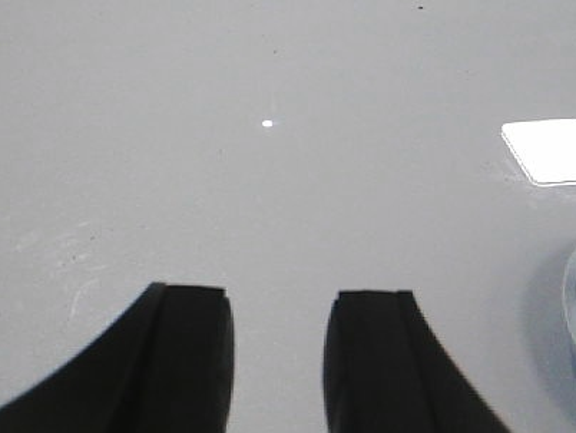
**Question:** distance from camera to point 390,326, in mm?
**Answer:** 106

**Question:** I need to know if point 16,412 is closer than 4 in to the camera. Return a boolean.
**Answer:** True

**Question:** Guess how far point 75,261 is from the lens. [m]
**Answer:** 0.423

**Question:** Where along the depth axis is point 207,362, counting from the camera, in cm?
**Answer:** 9.6

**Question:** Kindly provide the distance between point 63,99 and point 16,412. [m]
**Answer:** 0.504

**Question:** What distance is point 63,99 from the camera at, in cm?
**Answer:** 54.8

